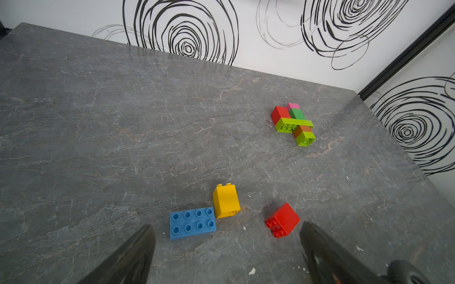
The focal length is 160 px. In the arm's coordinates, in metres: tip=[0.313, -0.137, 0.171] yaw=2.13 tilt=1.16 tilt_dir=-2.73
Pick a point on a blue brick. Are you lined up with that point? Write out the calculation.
Blue brick: at (192, 223)
Going straight down, the gripper lands at: (188, 258)
Offset right in the image ≈ -0.002 m
Offset up in the image ≈ 0.038 m
Image right, in the arm's axes = (cos(yaw), sin(yaw)) = (cos(2.13), sin(2.13)) = (-0.531, 0.848)
Image up, in the arm's axes = (-sin(yaw), cos(yaw)) = (-0.848, -0.531)
Move = offset right × image right + offset up × image up = -0.002 × (-0.531, 0.848) + 0.038 × (-0.848, -0.531) = (-0.031, -0.022) m
New position = tip + move = (0.313, -0.137) + (-0.031, -0.022) = (0.282, -0.159) m
Length of the move = √((-0.031)² + (-0.022)²) = 0.038 m
Lined up (within 0.02 m)? 0.038 ≥ 0.02, so no
